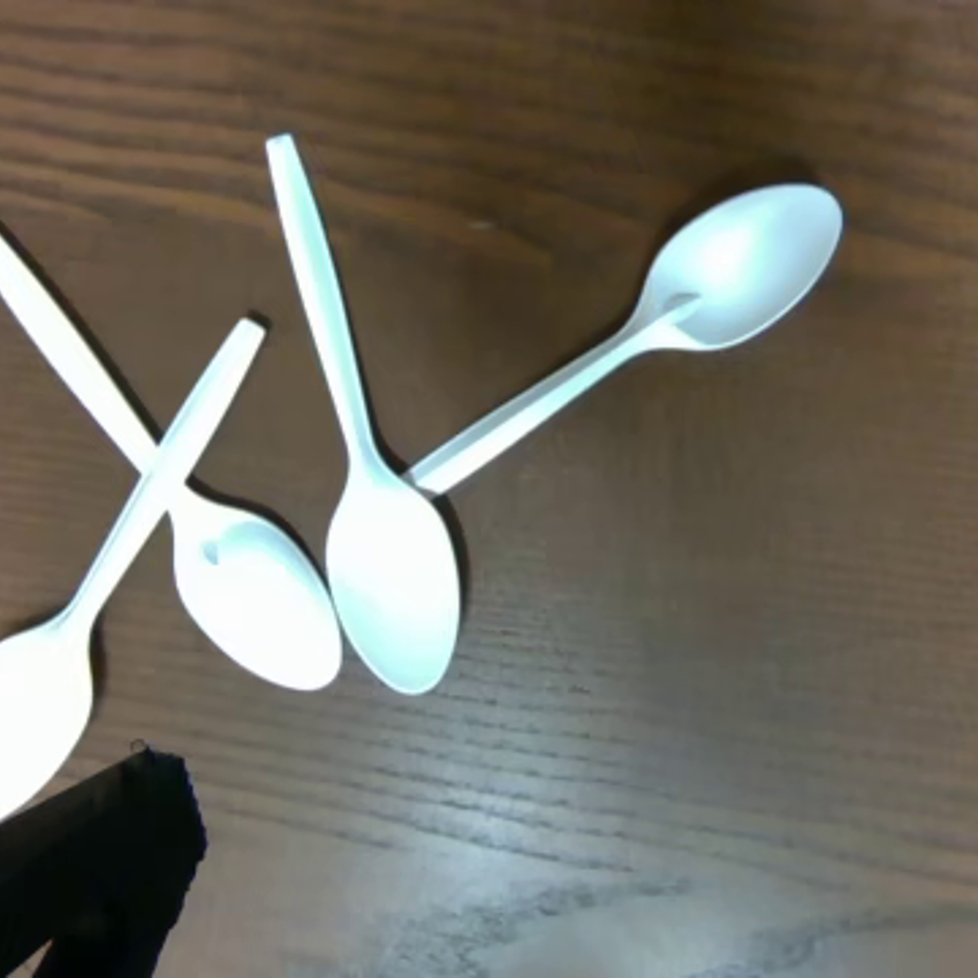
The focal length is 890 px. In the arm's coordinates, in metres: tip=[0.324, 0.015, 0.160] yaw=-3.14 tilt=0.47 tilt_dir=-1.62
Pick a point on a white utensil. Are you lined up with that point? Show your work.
White utensil: pixel (12, 718)
Where the gripper would land: (578, 610)
Error right in the picture ≈ -0.165 m
Error up in the picture ≈ -0.034 m
Picture right, in the arm's axes = (cos(yaw), sin(yaw)) = (cos(-3.14), sin(-3.14)) = (-1.000, -0.002)
Picture up, in the arm's axes = (-sin(yaw), cos(yaw)) = (0.002, -1.000)
Move = error right * picture right + error up * picture up = -0.165 * (-1.000, -0.002) + (-0.034) * (0.002, -1.000) = (0.165, 0.034) m
New position = tip + move = (0.324, 0.015) + (0.165, 0.034) = (0.489, 0.049) m
Length of the move = sqrt(0.165^2 + 0.034^2) = 0.168 m
Lined up (within 0.02 m)? 0.168 >= 0.02, so no
